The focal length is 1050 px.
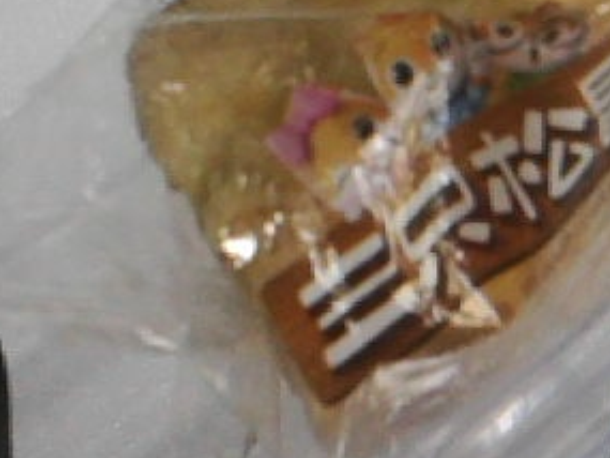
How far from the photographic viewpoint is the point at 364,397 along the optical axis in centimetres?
13.2

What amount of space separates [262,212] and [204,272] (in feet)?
0.06

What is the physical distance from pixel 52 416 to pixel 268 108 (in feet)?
0.62

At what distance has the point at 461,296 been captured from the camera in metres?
0.13

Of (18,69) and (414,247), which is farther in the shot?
(18,69)

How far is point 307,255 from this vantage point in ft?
0.40

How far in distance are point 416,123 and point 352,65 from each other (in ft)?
0.04

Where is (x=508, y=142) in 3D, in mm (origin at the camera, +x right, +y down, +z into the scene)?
(25, -11, 128)

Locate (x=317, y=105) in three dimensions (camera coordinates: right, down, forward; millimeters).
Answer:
(2, -15, 124)

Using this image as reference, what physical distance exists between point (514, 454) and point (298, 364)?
179mm

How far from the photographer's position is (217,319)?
0.15 metres

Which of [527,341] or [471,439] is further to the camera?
[471,439]

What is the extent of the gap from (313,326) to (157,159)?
31 millimetres

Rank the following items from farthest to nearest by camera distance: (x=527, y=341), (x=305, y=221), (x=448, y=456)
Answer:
(x=448, y=456), (x=527, y=341), (x=305, y=221)

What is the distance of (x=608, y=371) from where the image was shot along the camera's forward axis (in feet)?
0.97

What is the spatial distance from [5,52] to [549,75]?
25.8 centimetres

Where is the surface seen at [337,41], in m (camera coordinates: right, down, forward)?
(0.004, -0.023, 0.129)

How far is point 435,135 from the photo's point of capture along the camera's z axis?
0.410ft

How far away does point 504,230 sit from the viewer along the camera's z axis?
130 millimetres

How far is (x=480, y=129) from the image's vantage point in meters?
0.13

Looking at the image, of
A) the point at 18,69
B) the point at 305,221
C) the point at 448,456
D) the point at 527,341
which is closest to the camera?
the point at 305,221

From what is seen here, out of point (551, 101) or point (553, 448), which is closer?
point (551, 101)

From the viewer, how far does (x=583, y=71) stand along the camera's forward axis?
12.7 cm
